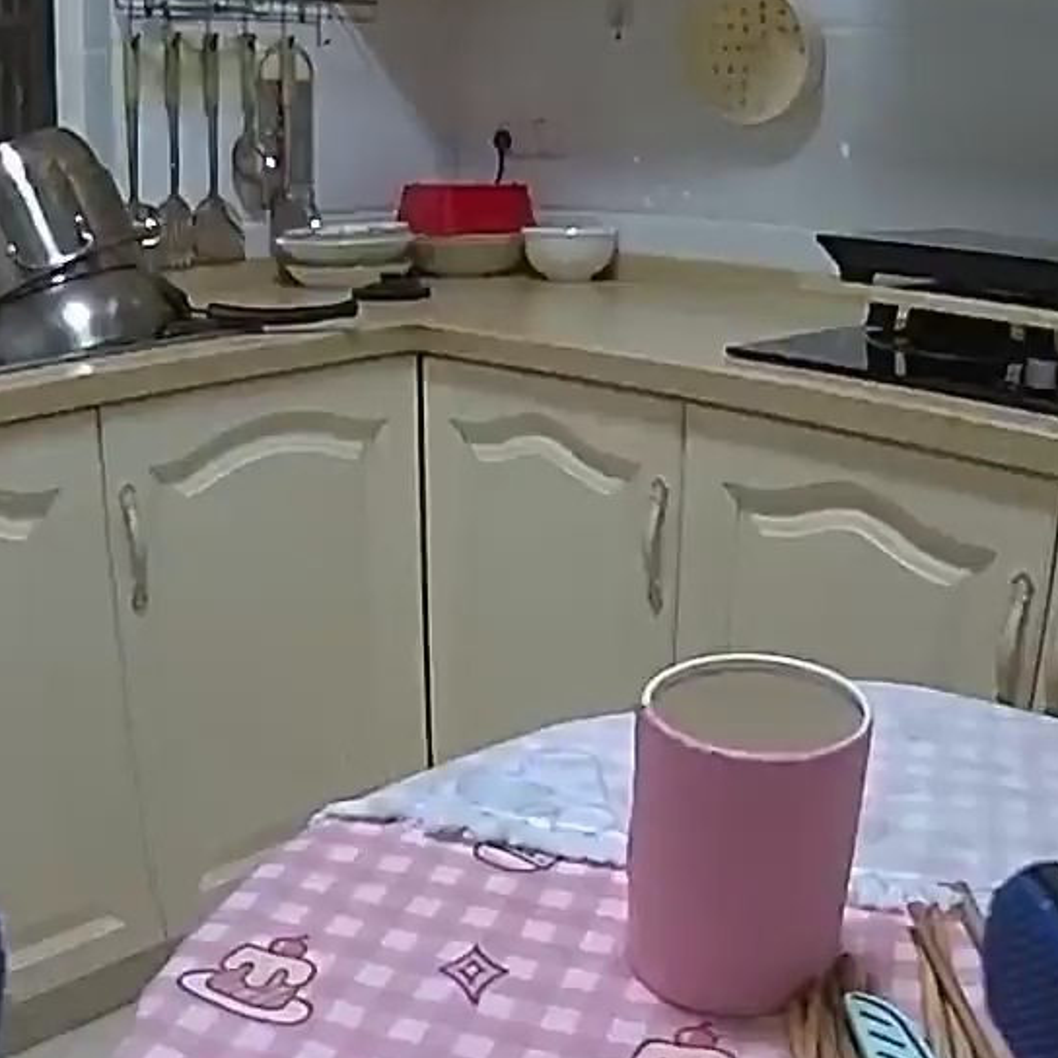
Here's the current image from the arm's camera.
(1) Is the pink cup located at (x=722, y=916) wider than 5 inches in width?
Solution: no
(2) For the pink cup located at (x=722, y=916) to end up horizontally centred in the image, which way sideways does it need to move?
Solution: left
